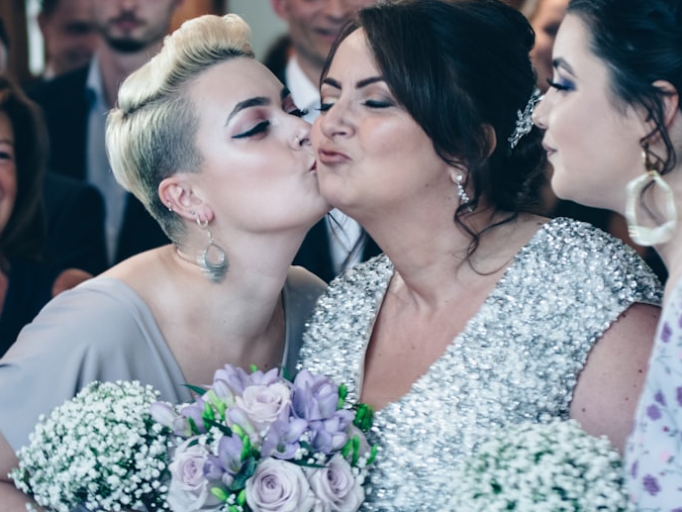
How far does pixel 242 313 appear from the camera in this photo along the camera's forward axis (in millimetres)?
2725

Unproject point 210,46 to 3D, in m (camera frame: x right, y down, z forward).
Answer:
(-0.28, -0.45, 2.69)

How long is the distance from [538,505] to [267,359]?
1012 mm

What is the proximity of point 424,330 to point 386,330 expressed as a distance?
0.37ft

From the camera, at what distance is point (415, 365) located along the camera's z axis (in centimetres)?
249

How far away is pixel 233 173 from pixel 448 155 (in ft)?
1.56

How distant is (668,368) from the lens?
1899 mm

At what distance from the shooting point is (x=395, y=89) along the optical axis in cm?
239

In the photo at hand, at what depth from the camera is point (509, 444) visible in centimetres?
202

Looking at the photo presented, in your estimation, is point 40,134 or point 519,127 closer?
point 519,127

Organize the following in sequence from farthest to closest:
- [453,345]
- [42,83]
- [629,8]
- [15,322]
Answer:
[42,83] → [15,322] → [453,345] → [629,8]

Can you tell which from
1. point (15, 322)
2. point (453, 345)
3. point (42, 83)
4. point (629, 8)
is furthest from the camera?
point (42, 83)

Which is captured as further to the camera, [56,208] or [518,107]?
[56,208]

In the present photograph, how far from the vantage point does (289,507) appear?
2091 mm

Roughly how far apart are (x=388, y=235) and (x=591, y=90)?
0.59 metres

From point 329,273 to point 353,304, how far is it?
83 cm

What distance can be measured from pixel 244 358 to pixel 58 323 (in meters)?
0.43

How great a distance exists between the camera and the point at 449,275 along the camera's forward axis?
2.53 m

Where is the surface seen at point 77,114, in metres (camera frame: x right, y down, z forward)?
(-0.94, -0.51, 4.49)

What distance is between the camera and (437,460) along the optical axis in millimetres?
2323

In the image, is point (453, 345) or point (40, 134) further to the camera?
point (40, 134)

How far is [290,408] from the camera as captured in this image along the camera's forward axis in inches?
85.9

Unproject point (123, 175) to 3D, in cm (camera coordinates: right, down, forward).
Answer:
(-48, -18, 277)
